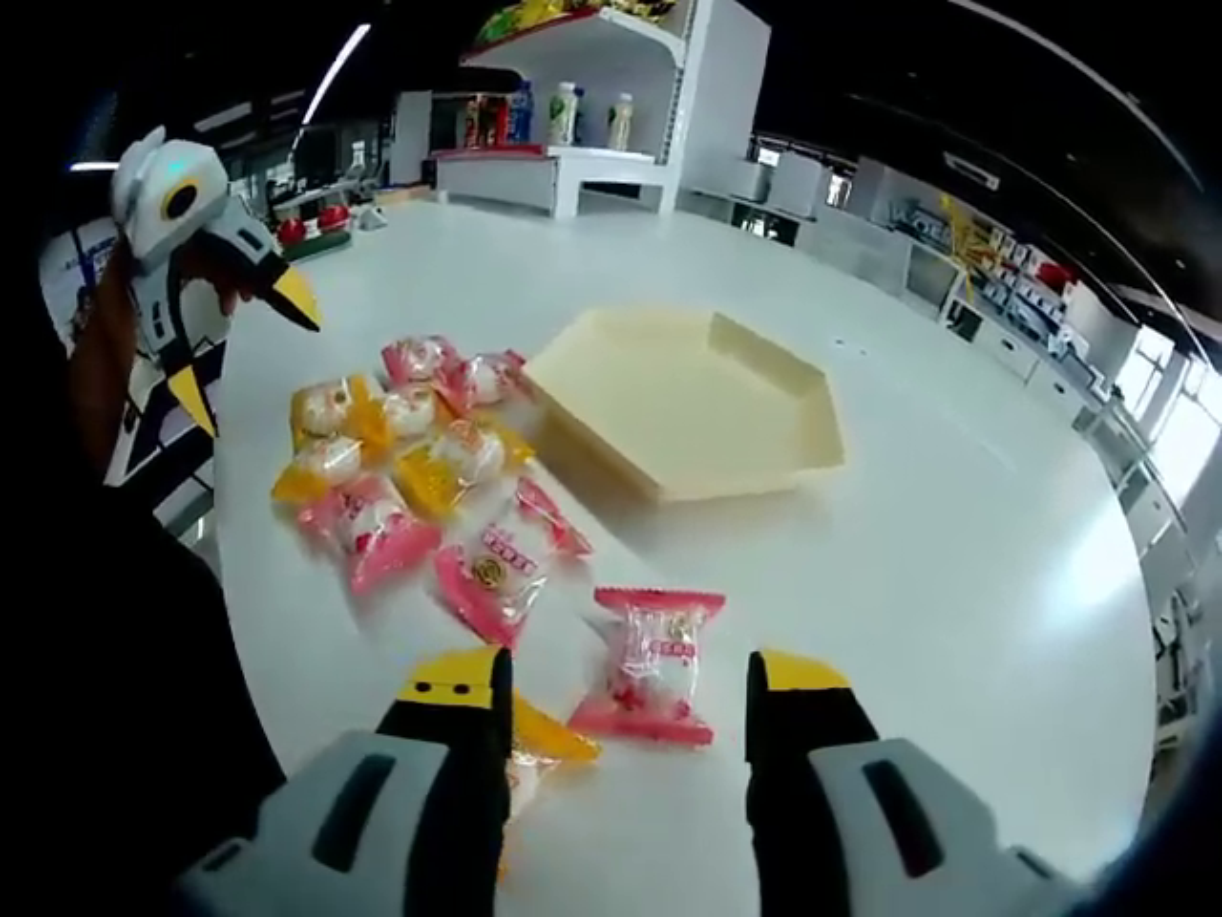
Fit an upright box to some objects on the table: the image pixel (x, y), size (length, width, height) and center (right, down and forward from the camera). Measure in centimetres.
- pink candy packet: [491, 581]; [5.9, 4.4, 2.4]; [-4.3, 4.5, 15.9] cm
- pink candy packet: [365, 520]; [6.2, 5.2, 2.5]; [-11.4, 3.4, 16.0] cm

